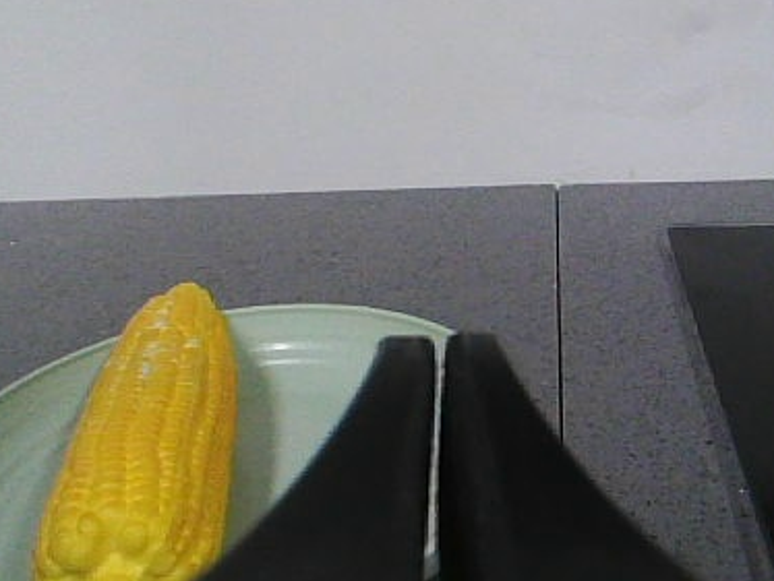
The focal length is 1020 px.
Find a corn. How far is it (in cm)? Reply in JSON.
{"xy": [131, 532], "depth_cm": 26.8}
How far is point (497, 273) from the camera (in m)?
0.536
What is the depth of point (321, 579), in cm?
6.7
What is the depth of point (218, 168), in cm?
70.6
